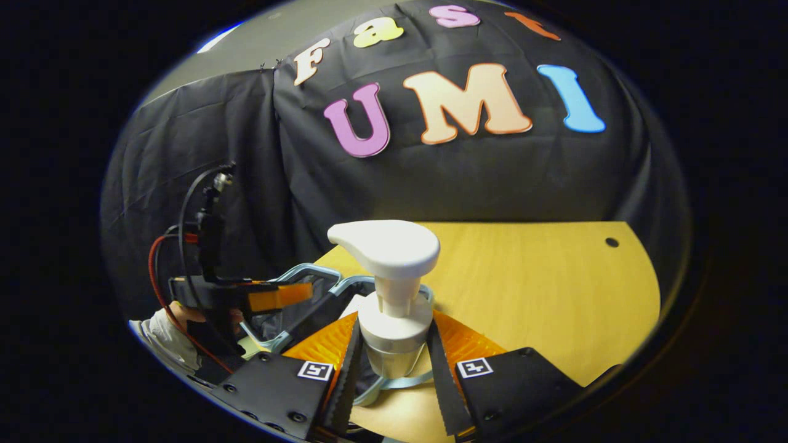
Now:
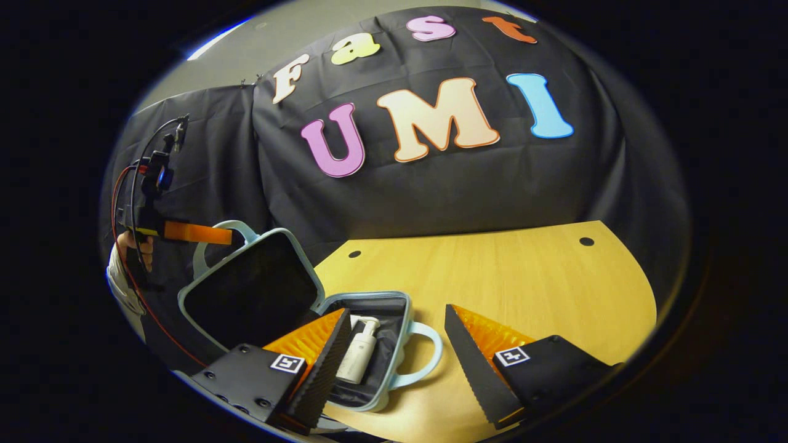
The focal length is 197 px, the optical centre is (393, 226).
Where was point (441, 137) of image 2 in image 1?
[470, 120]
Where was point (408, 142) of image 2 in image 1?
[436, 124]
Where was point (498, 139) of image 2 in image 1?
[531, 127]
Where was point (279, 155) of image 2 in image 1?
[301, 134]
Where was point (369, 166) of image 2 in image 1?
[394, 147]
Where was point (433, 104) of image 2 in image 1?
[463, 87]
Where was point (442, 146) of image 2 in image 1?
[472, 130]
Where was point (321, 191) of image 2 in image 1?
[344, 170]
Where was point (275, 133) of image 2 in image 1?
[297, 113]
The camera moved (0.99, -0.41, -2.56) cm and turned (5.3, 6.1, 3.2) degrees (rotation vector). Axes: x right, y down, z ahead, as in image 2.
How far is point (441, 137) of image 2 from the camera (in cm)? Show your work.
Same point in image 1: (470, 120)
Lens distortion: too large to triangulate
Estimated depth ≈ 62.2 cm
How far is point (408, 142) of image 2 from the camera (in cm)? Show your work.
Same point in image 1: (436, 124)
Lens distortion: too large to triangulate
Estimated depth ≈ 66.7 cm
